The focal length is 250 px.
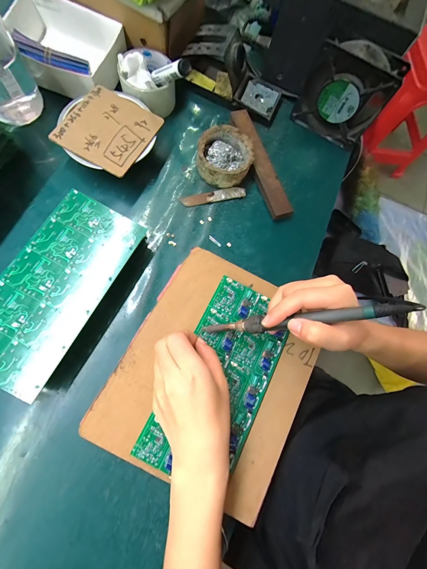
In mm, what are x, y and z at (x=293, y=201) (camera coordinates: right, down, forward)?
(130, -135, 408)

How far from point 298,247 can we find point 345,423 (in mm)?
249

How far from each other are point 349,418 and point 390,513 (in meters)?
0.123

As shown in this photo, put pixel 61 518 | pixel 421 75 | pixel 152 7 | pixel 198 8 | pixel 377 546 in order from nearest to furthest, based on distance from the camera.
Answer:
pixel 377 546, pixel 61 518, pixel 152 7, pixel 198 8, pixel 421 75

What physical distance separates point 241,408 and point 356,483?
0.131 metres

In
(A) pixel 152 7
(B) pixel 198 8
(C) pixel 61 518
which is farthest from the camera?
(B) pixel 198 8

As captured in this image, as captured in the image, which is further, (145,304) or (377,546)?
(145,304)

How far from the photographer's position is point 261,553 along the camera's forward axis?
367 mm

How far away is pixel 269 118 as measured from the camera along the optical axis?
1.440 ft

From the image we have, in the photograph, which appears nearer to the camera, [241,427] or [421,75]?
[241,427]

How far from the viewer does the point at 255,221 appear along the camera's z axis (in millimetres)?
385

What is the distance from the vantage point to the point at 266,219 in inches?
15.26

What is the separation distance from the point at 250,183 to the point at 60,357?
1.173 feet

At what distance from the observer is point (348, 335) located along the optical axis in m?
0.231

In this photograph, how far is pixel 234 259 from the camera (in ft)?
1.204

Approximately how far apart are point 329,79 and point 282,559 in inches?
27.65

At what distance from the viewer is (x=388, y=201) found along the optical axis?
0.857 m

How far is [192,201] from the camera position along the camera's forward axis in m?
0.378

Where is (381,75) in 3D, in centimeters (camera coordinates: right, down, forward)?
(23.1, -28.8, 34.5)

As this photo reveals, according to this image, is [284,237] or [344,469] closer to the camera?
[344,469]

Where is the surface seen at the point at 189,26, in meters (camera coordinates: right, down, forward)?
(-0.045, -0.485, 0.471)

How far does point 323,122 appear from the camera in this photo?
0.429m

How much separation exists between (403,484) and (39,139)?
0.587 meters
